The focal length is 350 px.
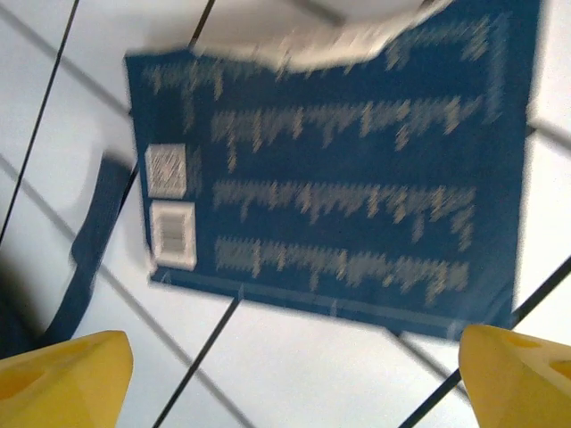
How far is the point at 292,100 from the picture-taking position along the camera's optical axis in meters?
0.156

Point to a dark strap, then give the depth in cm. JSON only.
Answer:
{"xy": [94, 227], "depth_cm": 23.5}

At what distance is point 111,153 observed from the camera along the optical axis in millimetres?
224

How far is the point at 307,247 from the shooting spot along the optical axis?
16.3 centimetres

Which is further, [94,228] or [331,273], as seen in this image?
[94,228]

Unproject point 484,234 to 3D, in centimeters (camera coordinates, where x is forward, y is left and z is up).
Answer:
(13.2, -7.5, -0.6)

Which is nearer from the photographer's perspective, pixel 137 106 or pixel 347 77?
pixel 347 77

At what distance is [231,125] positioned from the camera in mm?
169

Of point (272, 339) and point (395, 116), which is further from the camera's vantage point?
point (272, 339)

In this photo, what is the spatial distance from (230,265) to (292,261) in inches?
1.38

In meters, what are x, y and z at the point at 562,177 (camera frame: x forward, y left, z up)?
(0.127, -0.101, 0.014)

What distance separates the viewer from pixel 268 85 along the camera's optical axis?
0.159 m

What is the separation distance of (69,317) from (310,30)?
0.253 metres

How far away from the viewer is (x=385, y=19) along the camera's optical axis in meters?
0.147

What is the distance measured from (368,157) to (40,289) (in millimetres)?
268

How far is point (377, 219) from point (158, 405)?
0.188 meters

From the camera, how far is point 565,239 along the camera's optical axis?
0.128 meters

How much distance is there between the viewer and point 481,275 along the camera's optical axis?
0.442 feet
